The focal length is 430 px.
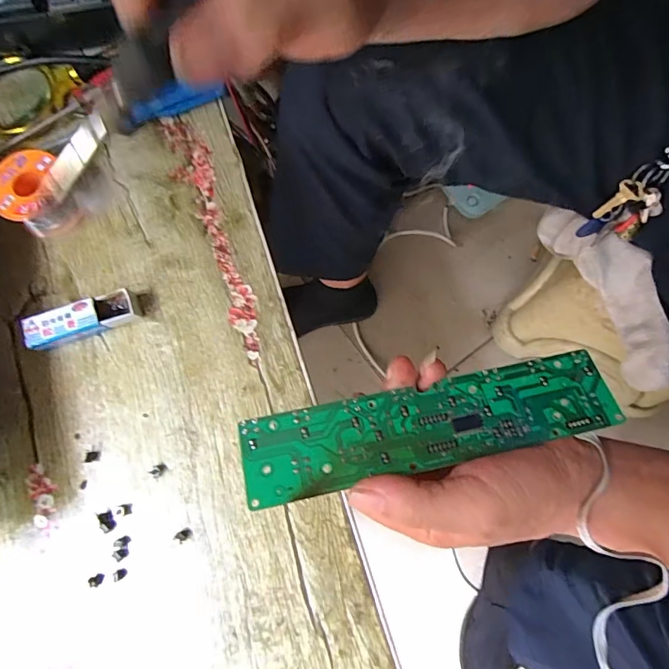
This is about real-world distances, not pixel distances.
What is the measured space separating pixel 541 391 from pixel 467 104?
231 millimetres

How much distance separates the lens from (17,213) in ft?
0.983

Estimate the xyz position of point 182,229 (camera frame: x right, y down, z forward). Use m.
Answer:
(-0.114, -0.078, 0.323)

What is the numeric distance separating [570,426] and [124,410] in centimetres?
27.9

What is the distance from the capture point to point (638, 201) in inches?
16.27

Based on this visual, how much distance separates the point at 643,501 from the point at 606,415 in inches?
1.78

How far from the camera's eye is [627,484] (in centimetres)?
22.6

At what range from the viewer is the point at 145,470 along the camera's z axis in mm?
287

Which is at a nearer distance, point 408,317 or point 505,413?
point 505,413

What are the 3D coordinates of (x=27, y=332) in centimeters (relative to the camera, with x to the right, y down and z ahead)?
(-20.4, -0.1, 28.8)

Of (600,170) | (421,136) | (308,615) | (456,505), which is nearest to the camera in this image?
(456,505)

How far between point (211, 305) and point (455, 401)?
0.590ft

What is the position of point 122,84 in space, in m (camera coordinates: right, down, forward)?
(-0.075, -0.089, 0.153)

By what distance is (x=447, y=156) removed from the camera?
371 millimetres

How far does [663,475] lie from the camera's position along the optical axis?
229 millimetres

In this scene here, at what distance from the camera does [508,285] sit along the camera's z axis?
0.807 m

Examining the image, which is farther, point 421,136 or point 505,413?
point 421,136

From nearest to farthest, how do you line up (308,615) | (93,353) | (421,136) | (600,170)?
1. (308,615)
2. (93,353)
3. (421,136)
4. (600,170)

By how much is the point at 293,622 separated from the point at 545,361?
0.221 meters

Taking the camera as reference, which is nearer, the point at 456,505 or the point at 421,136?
the point at 456,505

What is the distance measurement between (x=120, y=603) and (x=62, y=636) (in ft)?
0.135

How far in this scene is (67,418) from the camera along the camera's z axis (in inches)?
11.67

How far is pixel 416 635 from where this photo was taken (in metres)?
0.766
